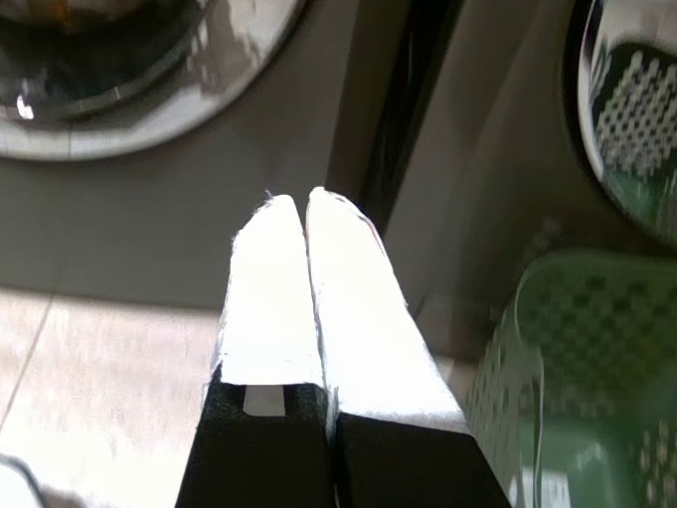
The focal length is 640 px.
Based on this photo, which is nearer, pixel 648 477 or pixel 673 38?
pixel 673 38

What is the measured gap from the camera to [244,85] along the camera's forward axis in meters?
0.526

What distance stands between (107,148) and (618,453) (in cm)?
68.3

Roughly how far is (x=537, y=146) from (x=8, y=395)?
65.3cm

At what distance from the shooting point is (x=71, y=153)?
0.581m

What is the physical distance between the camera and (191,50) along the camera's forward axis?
1.633 feet

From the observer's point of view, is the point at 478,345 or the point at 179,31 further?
the point at 478,345

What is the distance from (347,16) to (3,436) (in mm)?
609

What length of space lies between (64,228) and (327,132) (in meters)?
0.327

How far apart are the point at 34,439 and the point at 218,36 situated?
0.525m

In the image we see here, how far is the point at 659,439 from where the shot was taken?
764mm

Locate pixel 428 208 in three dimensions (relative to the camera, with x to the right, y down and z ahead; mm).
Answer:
(81, -44, 627)

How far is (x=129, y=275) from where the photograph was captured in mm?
768

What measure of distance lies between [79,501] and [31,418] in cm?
12.1

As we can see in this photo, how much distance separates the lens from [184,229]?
689mm

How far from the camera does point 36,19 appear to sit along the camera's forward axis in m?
0.478

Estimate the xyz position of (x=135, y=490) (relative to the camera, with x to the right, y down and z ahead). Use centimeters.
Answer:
(-23.3, 26.9, 70.5)

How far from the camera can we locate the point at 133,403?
0.762m

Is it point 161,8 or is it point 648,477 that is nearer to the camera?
point 161,8

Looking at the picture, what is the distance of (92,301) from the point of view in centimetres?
82.3

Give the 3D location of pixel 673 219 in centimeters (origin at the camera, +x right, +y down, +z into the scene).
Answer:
(27.8, -3.0, 58.3)
